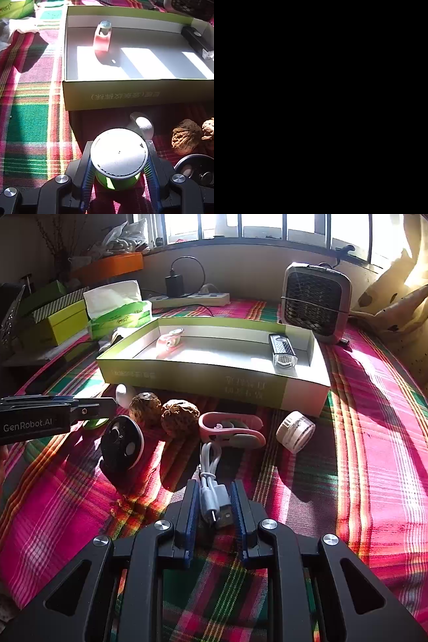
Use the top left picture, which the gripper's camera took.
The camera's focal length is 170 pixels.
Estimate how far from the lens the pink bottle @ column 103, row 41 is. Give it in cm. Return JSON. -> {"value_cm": 19.1}
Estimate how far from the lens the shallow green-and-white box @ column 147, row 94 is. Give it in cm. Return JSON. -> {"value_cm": 14.8}
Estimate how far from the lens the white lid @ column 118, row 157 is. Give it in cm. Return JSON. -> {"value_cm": 9.9}
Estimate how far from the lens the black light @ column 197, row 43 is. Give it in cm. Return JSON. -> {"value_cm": 23.5}
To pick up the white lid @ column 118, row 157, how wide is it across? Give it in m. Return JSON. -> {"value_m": 0.034}
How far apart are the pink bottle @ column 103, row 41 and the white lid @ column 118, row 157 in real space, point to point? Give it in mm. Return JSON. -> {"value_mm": 138}
